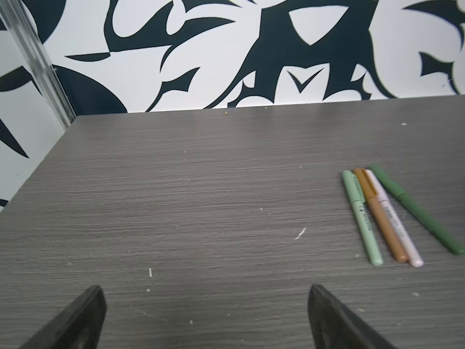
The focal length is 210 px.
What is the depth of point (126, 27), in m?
0.44
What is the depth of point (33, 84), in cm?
46.6
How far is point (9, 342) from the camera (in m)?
0.20
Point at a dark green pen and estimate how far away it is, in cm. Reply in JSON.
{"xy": [437, 230], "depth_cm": 24.7}
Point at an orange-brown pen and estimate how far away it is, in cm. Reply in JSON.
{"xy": [373, 203], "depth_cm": 27.7}
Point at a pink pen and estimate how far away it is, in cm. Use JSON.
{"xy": [417, 262], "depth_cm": 22.4}
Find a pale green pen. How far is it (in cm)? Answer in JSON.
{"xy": [352, 184], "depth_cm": 30.2}
